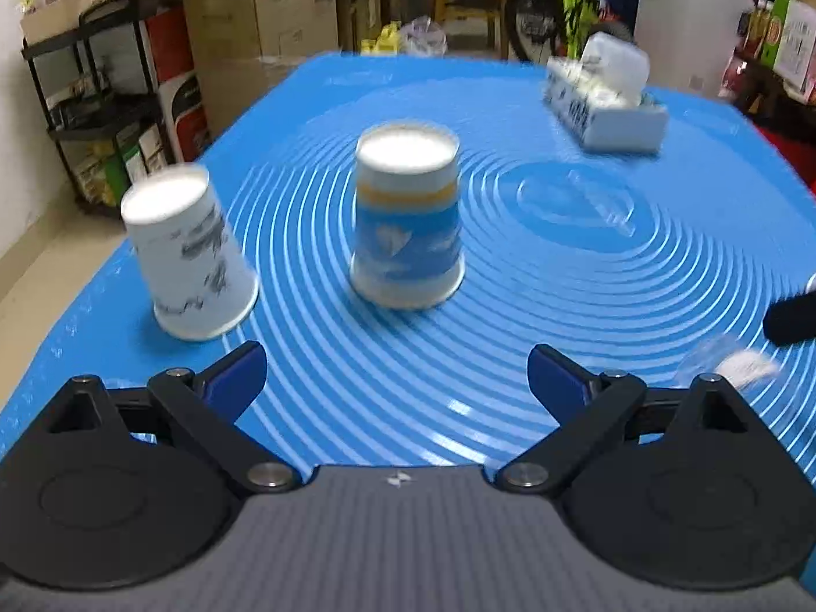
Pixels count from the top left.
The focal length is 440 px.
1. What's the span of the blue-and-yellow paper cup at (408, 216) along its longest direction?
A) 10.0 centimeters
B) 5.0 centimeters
A) 10.0 centimeters
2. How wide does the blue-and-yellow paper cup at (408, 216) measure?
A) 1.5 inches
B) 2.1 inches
B) 2.1 inches
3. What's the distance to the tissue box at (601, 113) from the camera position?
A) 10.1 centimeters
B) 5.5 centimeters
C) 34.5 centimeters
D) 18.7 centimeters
C) 34.5 centimeters
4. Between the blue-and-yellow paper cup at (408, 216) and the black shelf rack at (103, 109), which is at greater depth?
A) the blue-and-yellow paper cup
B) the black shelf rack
B) the black shelf rack
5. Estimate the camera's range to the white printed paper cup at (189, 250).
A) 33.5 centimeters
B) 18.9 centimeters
B) 18.9 centimeters
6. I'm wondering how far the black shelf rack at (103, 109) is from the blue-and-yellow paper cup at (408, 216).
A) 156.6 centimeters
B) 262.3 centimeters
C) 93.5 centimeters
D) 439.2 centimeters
C) 93.5 centimeters
